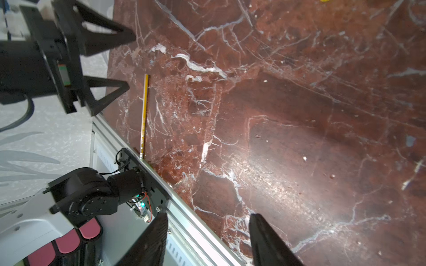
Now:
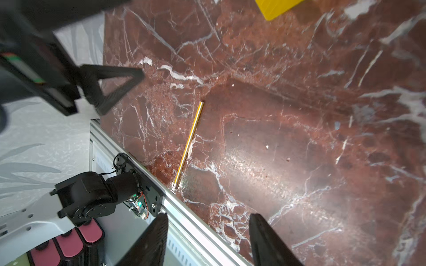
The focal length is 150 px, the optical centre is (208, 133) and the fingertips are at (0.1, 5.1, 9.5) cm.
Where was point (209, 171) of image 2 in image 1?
[226, 178]
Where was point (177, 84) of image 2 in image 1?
[194, 76]
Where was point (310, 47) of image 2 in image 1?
[380, 38]
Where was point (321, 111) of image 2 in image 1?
[387, 121]
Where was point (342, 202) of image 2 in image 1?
[406, 238]
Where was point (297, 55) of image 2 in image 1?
[360, 48]
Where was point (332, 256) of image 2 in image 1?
out of view
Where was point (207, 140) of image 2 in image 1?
[226, 144]
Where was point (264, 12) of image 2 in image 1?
out of view
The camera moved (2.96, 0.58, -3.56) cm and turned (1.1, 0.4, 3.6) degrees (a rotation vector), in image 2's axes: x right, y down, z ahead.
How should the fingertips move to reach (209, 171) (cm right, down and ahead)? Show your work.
In image 1: (226, 178)
Lens distortion: small
Corrected for the turn = (226, 178) rotated by (-1.1, -0.4, -3.6) degrees = (228, 180)
Disparity in x = 228 - 209 = 19 px
Pixels from centre = 228 - 208 = 20 px
Depth = (focal length * move right - pixels from centre * move ahead) / disparity = (150 * 2.96 - 20 * (-3.56)) / 19 = (444 - (-71.2)) / 19 = 515.2 / 19 = 27.1 cm
Right of the camera ~ 0.2 cm
Down from the camera ~ 6.3 cm
Offset = (right, down, depth) - fingertips = (0.2, 6.3, 27.1) - (0.1, 5.1, 9.5) = (0.1, 1.2, 17.6) cm
Between the fingers? no
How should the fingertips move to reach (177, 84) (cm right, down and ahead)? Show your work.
In image 1: (194, 76)
Lens distortion: small
Corrected for the turn = (194, 76) rotated by (-1.1, -0.4, -3.6) degrees = (190, 80)
Disparity in x = 190 - 177 = 13 px
Pixels from centre = 190 - 208 = -18 px
Depth = (focal length * move right - pixels from centre * move ahead) / disparity = (150 * 2.96 - (-18) * (-3.56)) / 13 = (444 - 64.08) / 13 = 379.92 / 13 = 29.2 cm
Right of the camera ~ -6.0 cm
Down from the camera ~ -8.9 cm
Offset = (right, down, depth) - fingertips = (-6.0, -8.9, 29.2) - (0.1, 5.1, 9.5) = (-6.1, -14.0, 19.7) cm
Between the fingers? no
